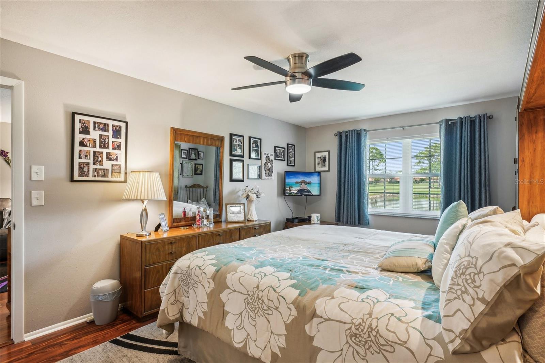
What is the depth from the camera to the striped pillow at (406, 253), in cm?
174.8
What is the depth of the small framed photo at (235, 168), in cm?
431.2
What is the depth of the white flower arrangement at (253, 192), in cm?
432.0
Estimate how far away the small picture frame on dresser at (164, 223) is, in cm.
314.3
